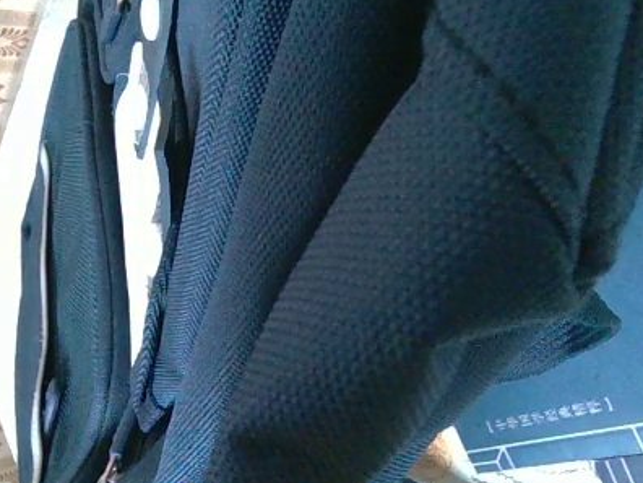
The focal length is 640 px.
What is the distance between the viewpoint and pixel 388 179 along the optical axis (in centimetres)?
6.5

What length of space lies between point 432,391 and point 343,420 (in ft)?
0.033

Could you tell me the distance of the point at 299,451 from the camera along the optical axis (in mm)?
66

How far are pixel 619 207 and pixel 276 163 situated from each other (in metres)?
0.039

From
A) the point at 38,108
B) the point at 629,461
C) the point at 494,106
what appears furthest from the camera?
the point at 38,108

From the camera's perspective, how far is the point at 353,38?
0.076m

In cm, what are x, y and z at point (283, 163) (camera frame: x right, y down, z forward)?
(-0.5, -1.0, 8.1)

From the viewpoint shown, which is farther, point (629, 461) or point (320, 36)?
point (629, 461)

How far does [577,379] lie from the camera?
0.224m

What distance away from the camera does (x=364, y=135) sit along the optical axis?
7.8 centimetres

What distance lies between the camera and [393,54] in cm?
7.6

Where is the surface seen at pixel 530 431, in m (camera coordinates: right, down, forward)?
(0.077, 0.070, 0.240)

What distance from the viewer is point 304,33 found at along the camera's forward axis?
0.079 meters

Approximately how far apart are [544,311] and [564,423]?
0.611 ft

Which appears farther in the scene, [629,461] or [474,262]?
[629,461]

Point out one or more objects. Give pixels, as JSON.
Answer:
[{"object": "student bag", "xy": [377, 127]}]

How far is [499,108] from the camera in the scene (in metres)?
0.060

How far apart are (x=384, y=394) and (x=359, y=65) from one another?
0.038m
